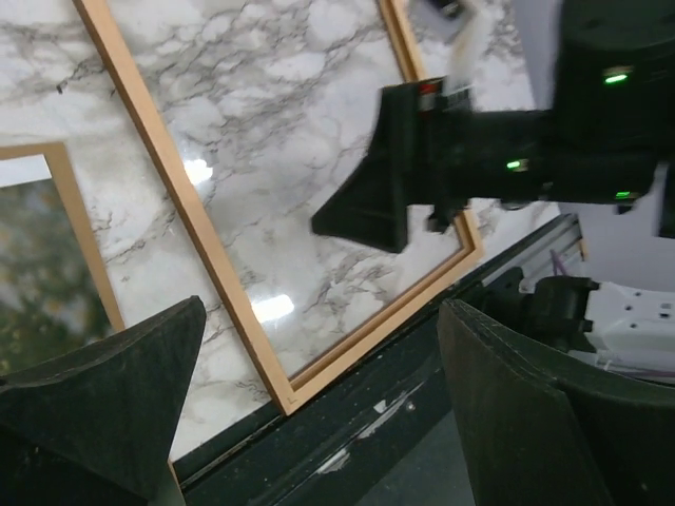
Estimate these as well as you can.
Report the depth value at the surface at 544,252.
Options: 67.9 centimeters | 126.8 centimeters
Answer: 67.9 centimeters
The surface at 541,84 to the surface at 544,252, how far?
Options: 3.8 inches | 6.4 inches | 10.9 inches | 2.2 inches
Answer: 10.9 inches
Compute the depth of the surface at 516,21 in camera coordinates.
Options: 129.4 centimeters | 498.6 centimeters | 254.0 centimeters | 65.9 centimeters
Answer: 65.9 centimeters
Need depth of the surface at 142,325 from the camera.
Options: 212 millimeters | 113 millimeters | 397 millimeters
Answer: 113 millimeters
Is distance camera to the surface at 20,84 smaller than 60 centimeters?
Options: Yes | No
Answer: Yes
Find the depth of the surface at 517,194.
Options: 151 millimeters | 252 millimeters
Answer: 252 millimeters
